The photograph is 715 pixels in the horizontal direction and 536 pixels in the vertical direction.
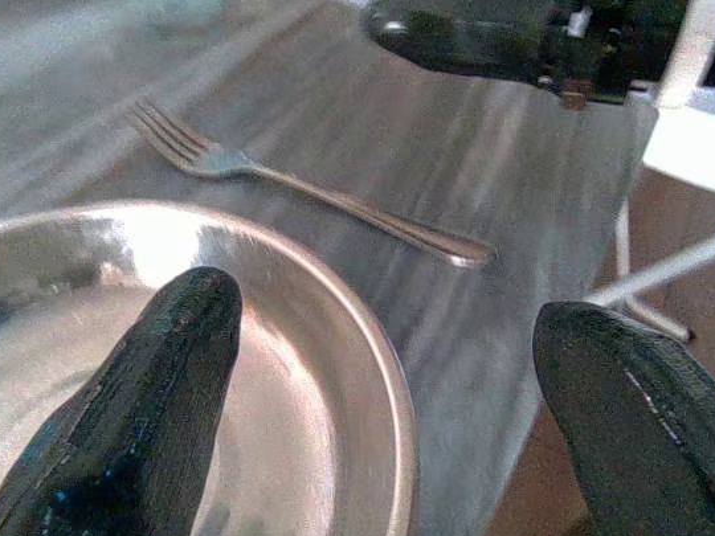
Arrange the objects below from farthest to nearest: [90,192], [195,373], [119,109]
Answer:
[119,109] → [90,192] → [195,373]

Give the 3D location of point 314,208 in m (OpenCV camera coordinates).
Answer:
(-0.018, -0.026, 0.228)

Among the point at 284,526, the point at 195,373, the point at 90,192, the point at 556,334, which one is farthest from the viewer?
the point at 90,192

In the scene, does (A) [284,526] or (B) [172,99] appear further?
(B) [172,99]

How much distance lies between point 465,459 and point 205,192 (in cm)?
15.0

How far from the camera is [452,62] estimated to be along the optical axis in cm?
15.3

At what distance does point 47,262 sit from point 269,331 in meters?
0.071

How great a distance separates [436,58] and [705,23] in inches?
2.73

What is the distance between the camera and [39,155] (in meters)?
0.238

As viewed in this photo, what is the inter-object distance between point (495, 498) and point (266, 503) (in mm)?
65

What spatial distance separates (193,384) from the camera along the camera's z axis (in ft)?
0.249

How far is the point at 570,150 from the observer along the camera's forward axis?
0.920 ft

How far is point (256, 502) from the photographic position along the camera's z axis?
138 millimetres

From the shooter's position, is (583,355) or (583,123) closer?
(583,355)

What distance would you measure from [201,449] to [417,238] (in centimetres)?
15.2

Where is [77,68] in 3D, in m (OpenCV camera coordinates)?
(-0.155, -0.111, 0.293)

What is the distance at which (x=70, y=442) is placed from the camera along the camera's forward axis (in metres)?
0.060

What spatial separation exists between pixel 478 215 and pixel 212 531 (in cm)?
16.3

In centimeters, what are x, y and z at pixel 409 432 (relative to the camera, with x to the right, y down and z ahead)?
(1.3, 4.2, 13.7)

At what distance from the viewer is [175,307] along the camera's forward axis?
0.082 m

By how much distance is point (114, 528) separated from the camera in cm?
5.7

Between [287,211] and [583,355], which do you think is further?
[287,211]

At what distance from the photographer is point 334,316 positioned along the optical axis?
165 millimetres
